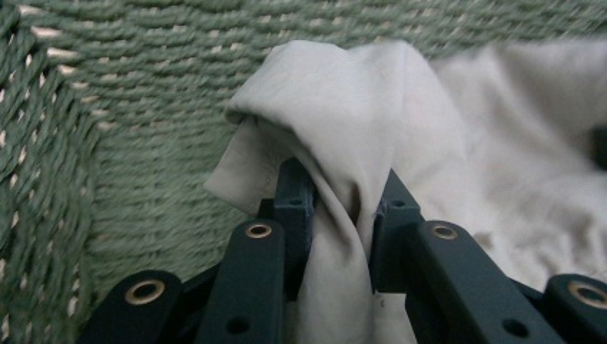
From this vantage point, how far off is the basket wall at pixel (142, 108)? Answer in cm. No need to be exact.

Close to 17 centimeters.

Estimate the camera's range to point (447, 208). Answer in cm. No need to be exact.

I'd estimate 13 centimeters.

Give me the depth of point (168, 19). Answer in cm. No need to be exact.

Close to 13 centimeters.

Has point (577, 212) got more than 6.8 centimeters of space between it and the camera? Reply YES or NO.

YES.

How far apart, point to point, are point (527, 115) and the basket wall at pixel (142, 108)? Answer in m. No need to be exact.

0.21 meters

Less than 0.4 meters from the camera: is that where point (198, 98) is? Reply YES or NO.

YES.

